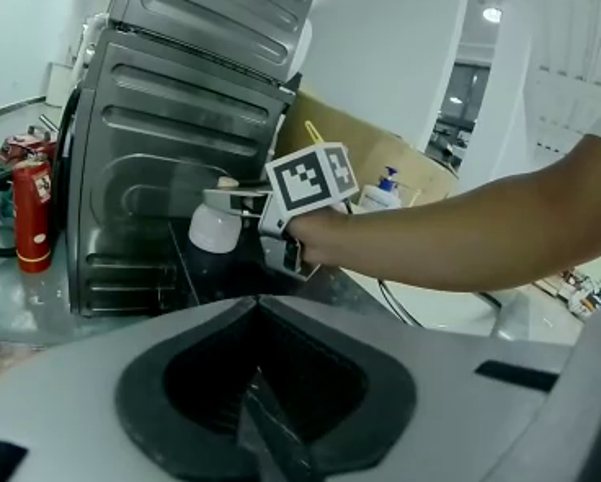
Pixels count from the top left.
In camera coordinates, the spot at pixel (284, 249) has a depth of 12.1 in.
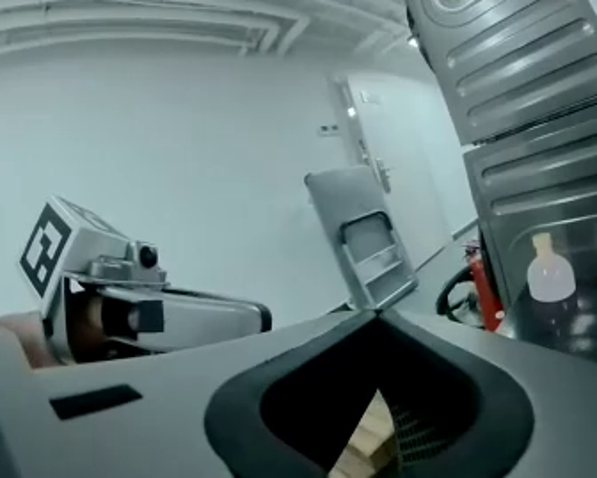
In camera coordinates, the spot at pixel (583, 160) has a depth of 14.7 in.
